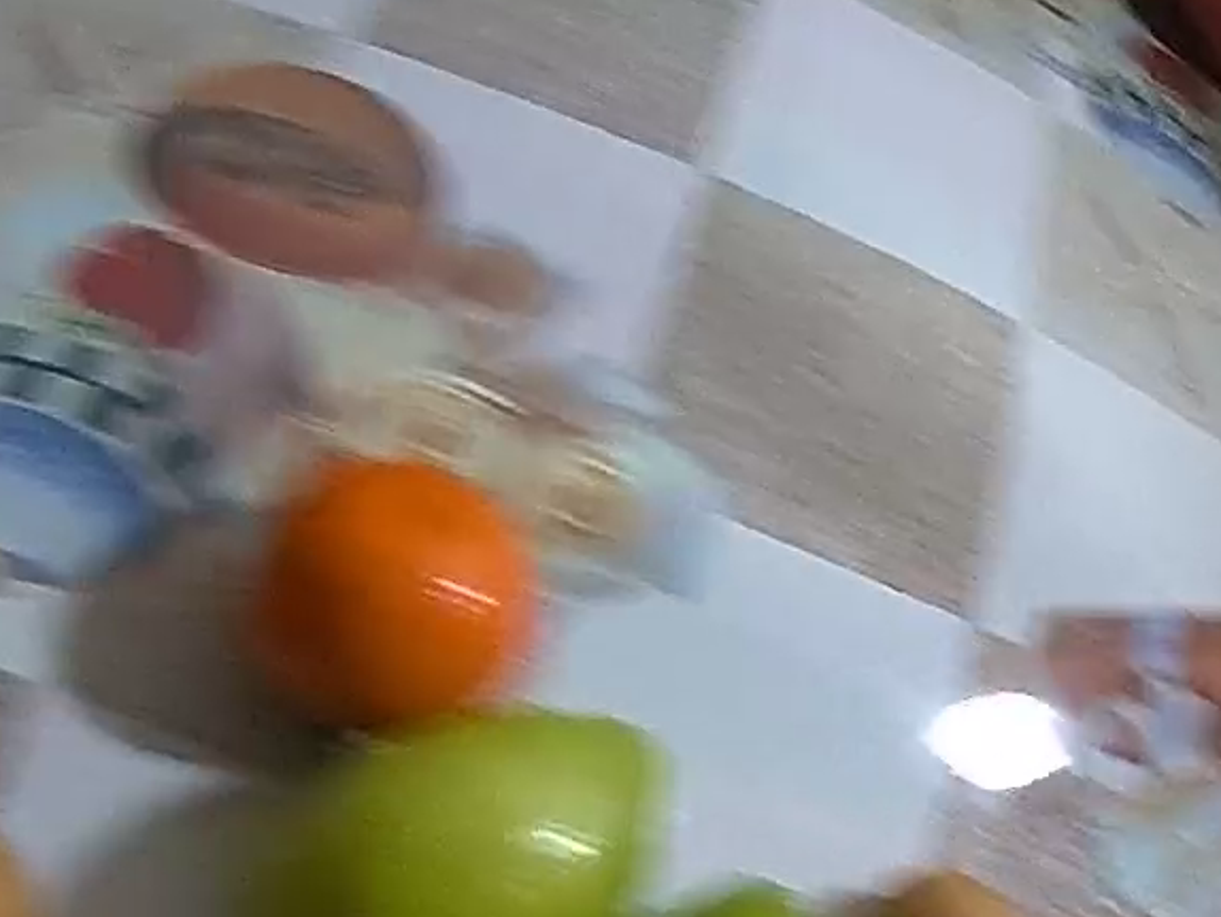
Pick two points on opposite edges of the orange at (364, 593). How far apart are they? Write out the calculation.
Actual span ≈ 3.6 cm
Edge pixels: (255, 582), (541, 613)
Span in pixels = √((541 - 255)² + (613 - 582)²) = 288 px
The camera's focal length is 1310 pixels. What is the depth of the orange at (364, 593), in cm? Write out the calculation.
Distance = focal length × actual span / span in pixels = 1310 × 3.6 / 288 = 16.4 cm
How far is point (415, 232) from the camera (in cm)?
20.2
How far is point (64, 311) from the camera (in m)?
0.185
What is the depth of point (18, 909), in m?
0.147
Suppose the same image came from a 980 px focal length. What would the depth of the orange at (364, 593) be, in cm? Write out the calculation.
Distance = focal length × actual span / span in pixels = 980 × 3.6 / 288 = 12.2 cm
